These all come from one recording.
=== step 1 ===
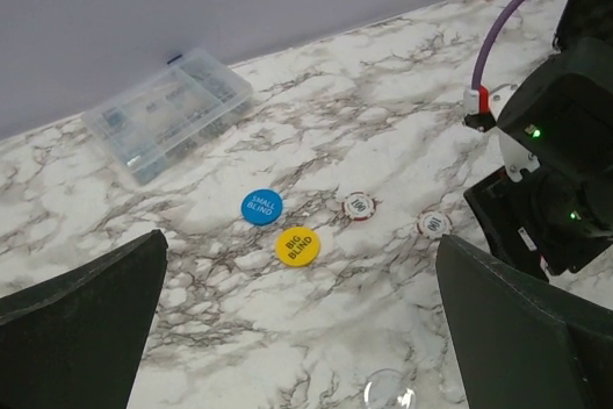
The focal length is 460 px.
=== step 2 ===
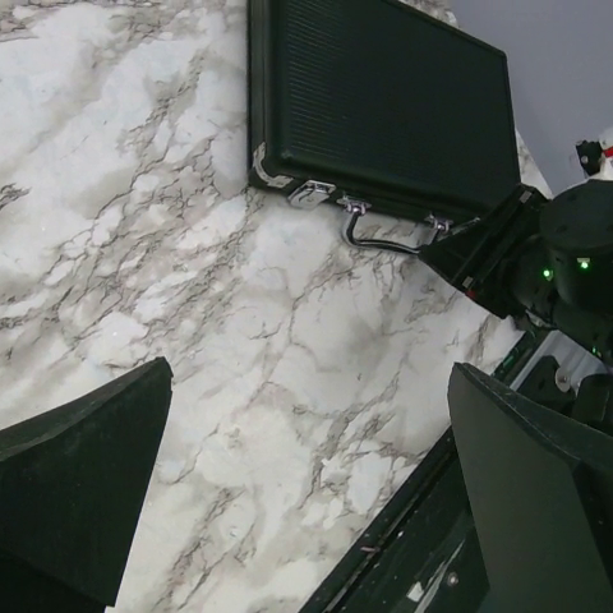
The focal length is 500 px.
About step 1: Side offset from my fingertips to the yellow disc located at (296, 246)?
left: 0.8 inches
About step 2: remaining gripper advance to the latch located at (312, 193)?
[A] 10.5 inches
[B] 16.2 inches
A
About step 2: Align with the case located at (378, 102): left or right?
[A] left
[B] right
B
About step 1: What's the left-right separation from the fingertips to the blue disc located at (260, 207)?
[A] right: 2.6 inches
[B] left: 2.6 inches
B
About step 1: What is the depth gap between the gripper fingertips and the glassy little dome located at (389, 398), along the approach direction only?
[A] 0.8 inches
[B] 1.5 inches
B
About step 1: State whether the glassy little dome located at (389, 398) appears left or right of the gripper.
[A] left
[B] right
B
